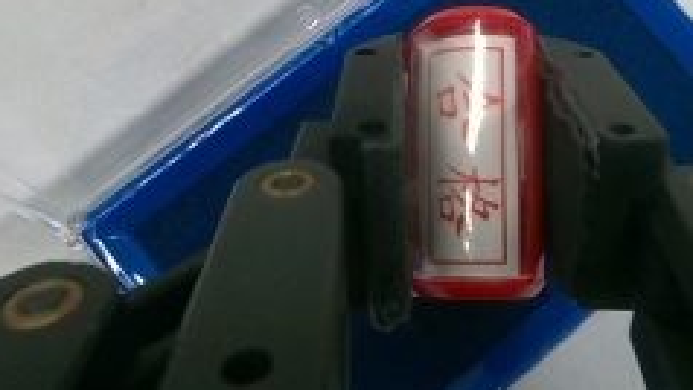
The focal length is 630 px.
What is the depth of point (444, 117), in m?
0.102
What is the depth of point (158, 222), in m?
0.133
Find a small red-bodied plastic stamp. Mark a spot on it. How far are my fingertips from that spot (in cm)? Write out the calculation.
Where the fingertips would meet: at (453, 124), depth ≈ 10.8 cm
Small red-bodied plastic stamp: at (473, 97), depth ≈ 10.1 cm
Forward = object depth − fingertip depth = 10.1 − 10.8 = -0.7 cm
Right of the fingertips ≈ 0.3 cm
Down from the fingertips ≈ -0.4 cm
Straight-line distance = √(forward² + right² + down²) = √((-0.7)² + 0.3² + (-0.4)²) = 0.9 cm
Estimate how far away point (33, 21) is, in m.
0.154
